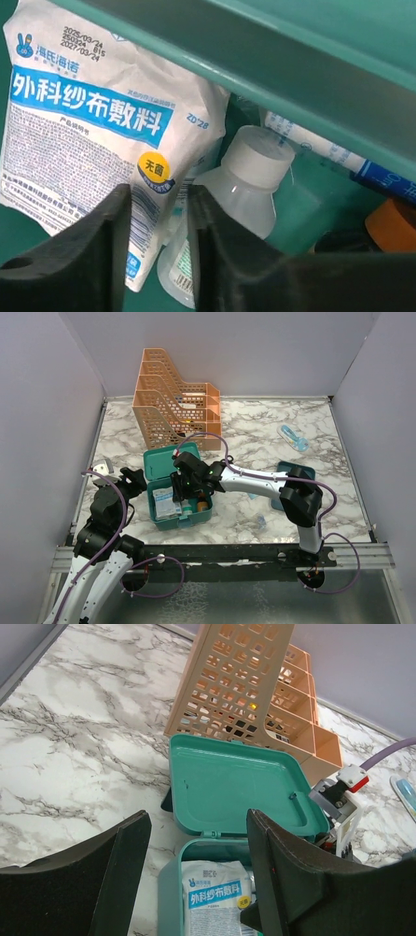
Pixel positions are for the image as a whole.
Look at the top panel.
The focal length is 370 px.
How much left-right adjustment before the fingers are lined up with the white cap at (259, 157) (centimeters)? 4.3 cm to the right
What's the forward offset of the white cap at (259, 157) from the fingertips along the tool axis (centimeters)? 1.5 cm
